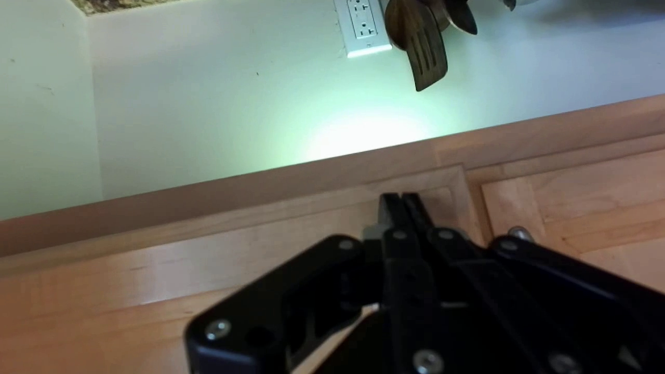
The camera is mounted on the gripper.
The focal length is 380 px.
**From where this photo was taken, how far away is the surface at (402, 230)?
A. 2.1 inches
B. 5.1 inches
C. 3.3 inches**
B

**From where this photo was taken, how far away is the surface at (613, 168)?
A. 8.1 inches
B. 4.8 inches**
A

**From where this photo was taken, how far away is the surface at (180, 61)?
A. 10.5 inches
B. 7.1 inches
C. 15.5 inches
D. 22.8 inches**
D

**From where this photo was taken, how far away is the surface at (172, 56)?
A. 22.8 inches
B. 42.7 inches**
A

**From where this photo was taken, how far away is the surface at (638, 217)?
A. 5.2 inches
B. 12.0 inches
C. 3.4 inches
D. 7.9 inches**
D

**From where this photo was taken, how far away is the surface at (626, 167)?
A. 8.1 inches
B. 13.3 inches
C. 4.9 inches**
A

